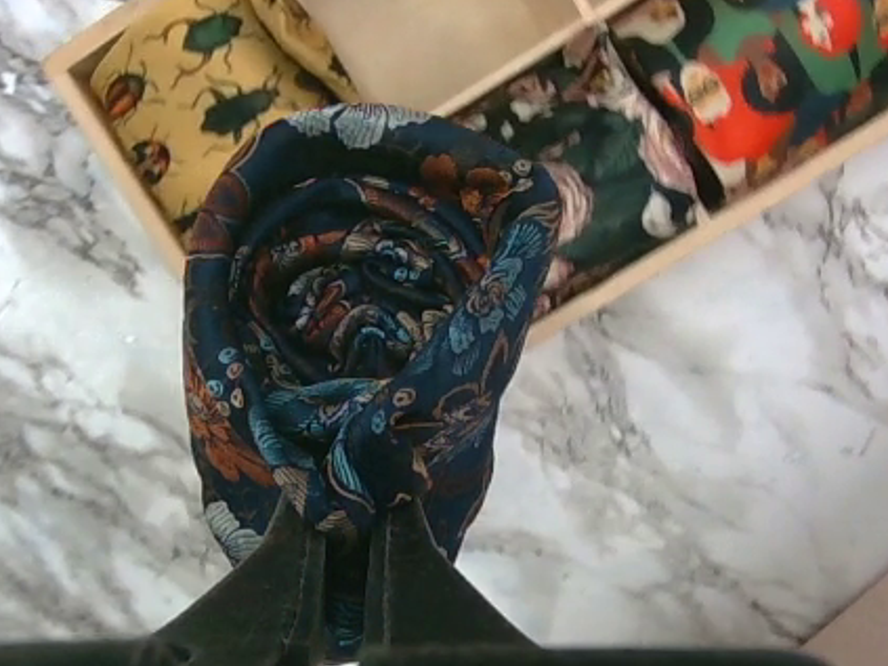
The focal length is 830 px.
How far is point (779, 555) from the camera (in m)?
0.34
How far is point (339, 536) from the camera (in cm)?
11.2
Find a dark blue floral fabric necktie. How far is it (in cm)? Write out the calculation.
Position in the image: (370, 242)
Opposite edges: (186, 333), (496, 418)
Size in pixels = √((496 − 186)² + (418 − 333)²) = 321 px
Real size ≈ 5.0 cm
Distance = focal length × real size ÷ size in pixels = 830 × 5.0 ÷ 321 = 12.9 cm
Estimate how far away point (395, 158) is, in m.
0.14
